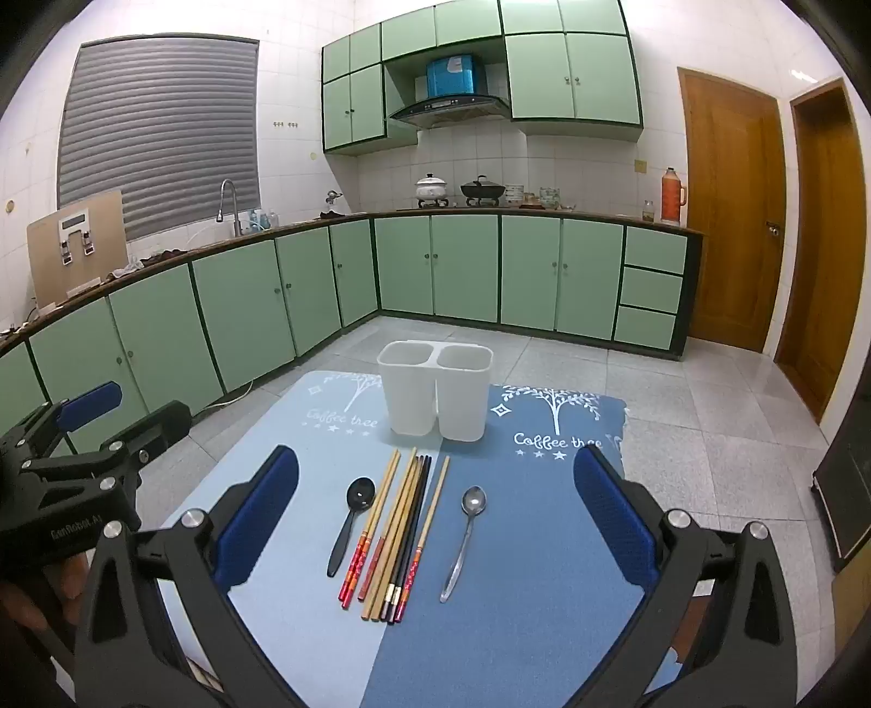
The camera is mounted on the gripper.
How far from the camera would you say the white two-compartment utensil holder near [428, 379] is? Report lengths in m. 0.442 metres
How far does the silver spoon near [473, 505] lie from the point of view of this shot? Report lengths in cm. 36.2 centimetres
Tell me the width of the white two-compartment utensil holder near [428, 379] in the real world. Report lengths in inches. 5.7 inches
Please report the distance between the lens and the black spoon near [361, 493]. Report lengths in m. 0.374 metres
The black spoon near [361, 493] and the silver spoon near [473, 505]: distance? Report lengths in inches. 5.3 inches
